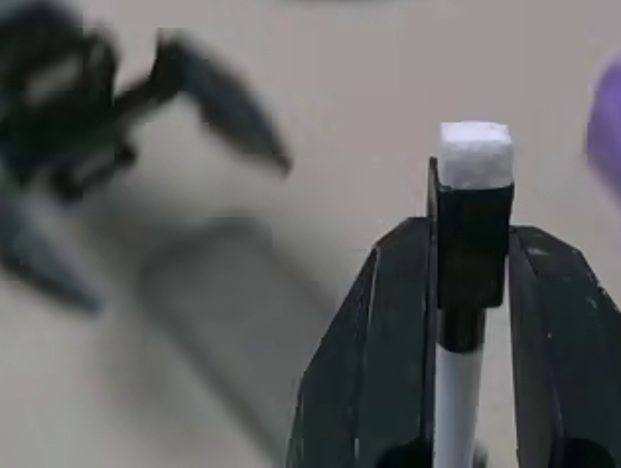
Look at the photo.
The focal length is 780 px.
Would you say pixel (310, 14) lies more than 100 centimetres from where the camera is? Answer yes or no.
No
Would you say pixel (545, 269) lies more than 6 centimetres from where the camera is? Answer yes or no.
Yes
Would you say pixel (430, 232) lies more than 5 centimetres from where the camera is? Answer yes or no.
Yes
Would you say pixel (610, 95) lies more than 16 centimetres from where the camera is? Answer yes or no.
Yes
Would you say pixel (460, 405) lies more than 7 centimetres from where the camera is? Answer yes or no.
Yes
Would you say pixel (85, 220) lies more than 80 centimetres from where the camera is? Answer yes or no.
No
